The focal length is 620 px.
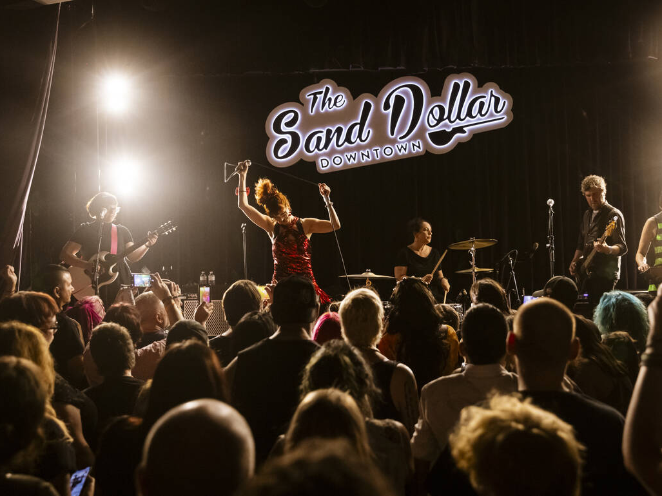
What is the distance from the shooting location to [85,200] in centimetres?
895

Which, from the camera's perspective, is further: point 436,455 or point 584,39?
point 584,39

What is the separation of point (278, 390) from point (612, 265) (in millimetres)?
5461

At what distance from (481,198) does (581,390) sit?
338 inches

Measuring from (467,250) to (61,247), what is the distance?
639 cm

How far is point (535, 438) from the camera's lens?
45.7 inches

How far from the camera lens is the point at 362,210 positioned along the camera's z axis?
36.8 feet

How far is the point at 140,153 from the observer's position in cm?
1136

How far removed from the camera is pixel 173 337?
3.19m

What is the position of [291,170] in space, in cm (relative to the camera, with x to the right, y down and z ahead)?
(-71, -140, 1130)

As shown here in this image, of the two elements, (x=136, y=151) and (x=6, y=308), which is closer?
(x=6, y=308)

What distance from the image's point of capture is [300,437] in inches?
59.2

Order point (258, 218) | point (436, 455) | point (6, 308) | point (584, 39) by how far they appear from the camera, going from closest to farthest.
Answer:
point (436, 455) → point (6, 308) → point (258, 218) → point (584, 39)

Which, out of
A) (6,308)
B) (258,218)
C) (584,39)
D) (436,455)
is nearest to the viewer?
(436,455)

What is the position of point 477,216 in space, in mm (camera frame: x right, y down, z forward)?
(2603, -565, 10975)

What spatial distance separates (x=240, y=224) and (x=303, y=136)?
6.53 feet

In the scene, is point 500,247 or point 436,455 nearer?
point 436,455

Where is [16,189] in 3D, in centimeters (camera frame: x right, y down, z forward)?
(-299, -56, 604)

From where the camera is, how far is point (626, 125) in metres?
10.8

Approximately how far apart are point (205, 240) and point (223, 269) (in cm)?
64

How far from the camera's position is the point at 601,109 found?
10.8m

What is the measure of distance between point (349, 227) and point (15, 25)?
6432mm

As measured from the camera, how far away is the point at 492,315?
232cm
